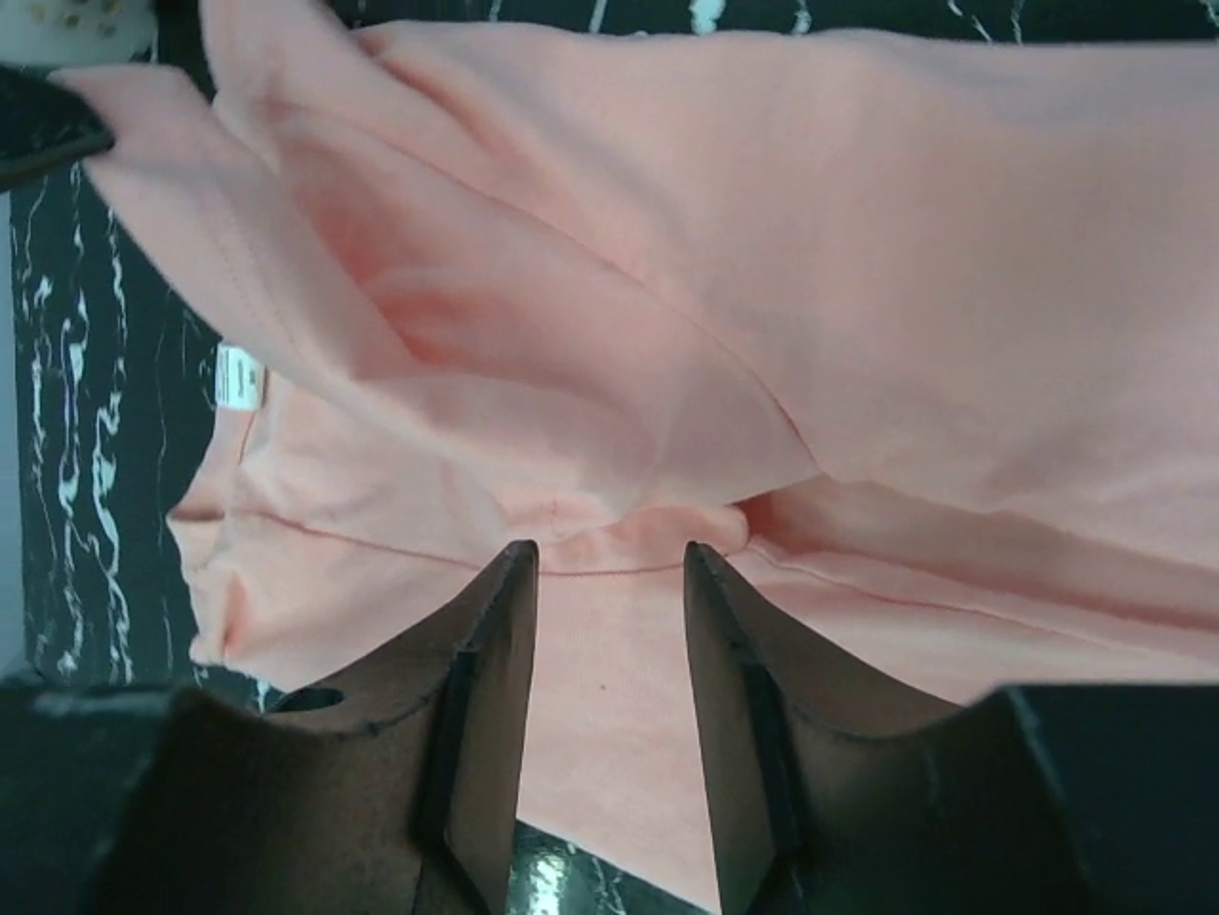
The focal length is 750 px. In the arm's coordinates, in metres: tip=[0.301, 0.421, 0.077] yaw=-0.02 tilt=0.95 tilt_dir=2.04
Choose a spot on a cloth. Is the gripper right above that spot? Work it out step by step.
Cloth: at (848, 309)
Spot straight below the gripper: (721, 528)
Gap right in the picture ≈ 0.032 m
Gap up in the picture ≈ 0.053 m
Picture right, in the arm's axes = (cos(yaw), sin(yaw)) = (cos(-0.02), sin(-0.02)) = (1.000, -0.020)
Picture up, in the arm's axes = (-sin(yaw), cos(yaw)) = (0.020, 1.000)
Move = gap right × picture right + gap up × picture up = 0.032 × (1.000, -0.020) + 0.053 × (0.020, 1.000) = (0.033, 0.052) m
Goal = tip + move = (0.301, 0.421) + (0.033, 0.052) = (0.334, 0.473) m
Length of the move = √(0.033² + 0.052²) = 0.062 m
Lined up (within 0.02 m)? 0.062 ≥ 0.02, so no
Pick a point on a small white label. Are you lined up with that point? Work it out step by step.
Small white label: at (235, 391)
Spot straight below the gripper: (721, 528)
Gap right in the picture ≈ -0.208 m
Gap up in the picture ≈ 0.040 m
Picture right, in the arm's axes = (cos(yaw), sin(yaw)) = (cos(-0.02), sin(-0.02)) = (1.000, -0.020)
Picture up, in the arm's axes = (-sin(yaw), cos(yaw)) = (0.020, 1.000)
Move = gap right × picture right + gap up × picture up = -0.208 × (1.000, -0.020) + 0.040 × (0.020, 1.000) = (-0.207, 0.044) m
Goal = tip + move = (0.301, 0.421) + (-0.207, 0.044) = (0.094, 0.465) m
Length of the move = √((-0.207)² + 0.044²) = 0.212 m
Lined up (within 0.02 m)? 0.212 ≥ 0.02, so no
